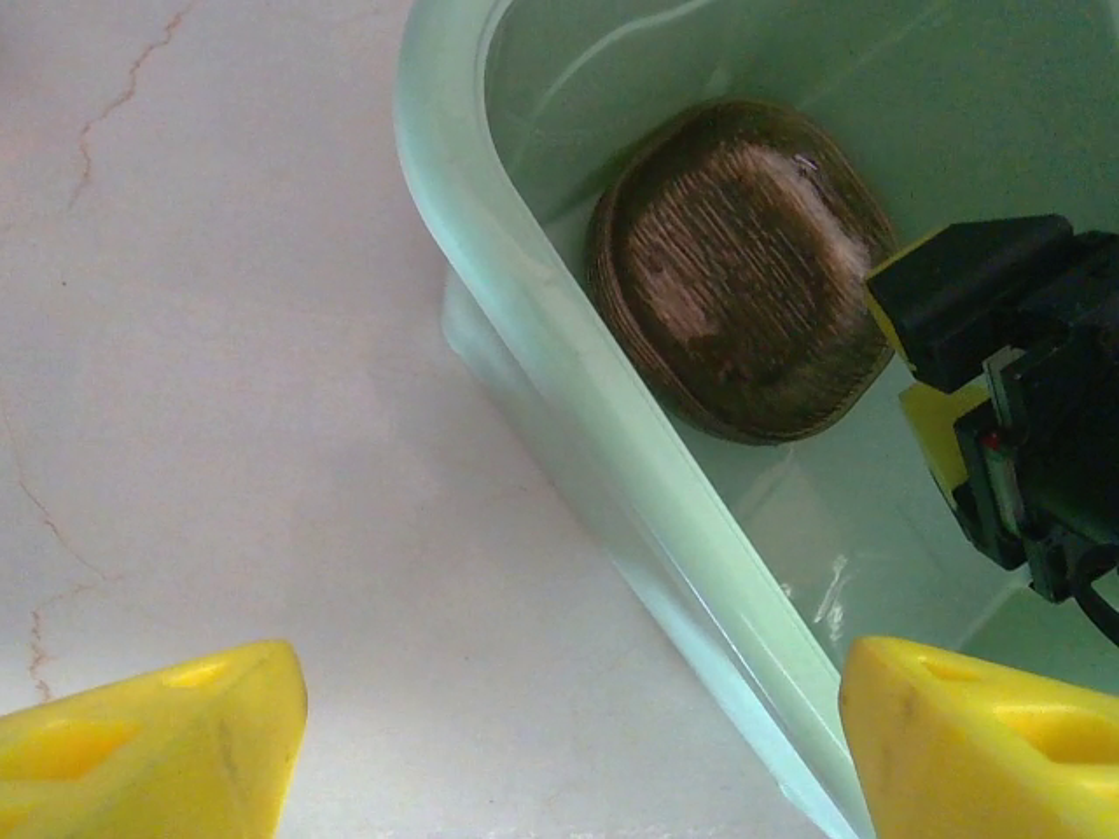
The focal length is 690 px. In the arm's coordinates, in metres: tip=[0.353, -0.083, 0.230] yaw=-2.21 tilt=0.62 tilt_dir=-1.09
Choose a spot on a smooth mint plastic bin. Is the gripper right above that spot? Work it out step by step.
Smooth mint plastic bin: at (446, 210)
Spot straight below the gripper: (422, 550)
Offset right in the picture ≈ -0.014 m (measured parallel to the ground, though from here the point appears right of the landing spot)
Offset up in the picture ≈ 0.071 m
Picture right, in the arm's axes = (cos(yaw), sin(yaw)) = (cos(-2.21), sin(-2.21)) = (-0.597, -0.803)
Picture up, in the arm's axes = (-sin(yaw), cos(yaw)) = (0.803, -0.597)
Move = offset right × picture right + offset up × picture up = -0.014 × (-0.597, -0.803) + 0.071 × (0.803, -0.597) = (0.065, -0.031) m
Goal = tip + move = (0.353, -0.083) + (0.065, -0.031) = (0.418, -0.114) m
Distance to move = √(0.065² + (-0.031)²) = 0.072 m
Lined up (within 0.02 m)? 0.072 ≥ 0.02, so no
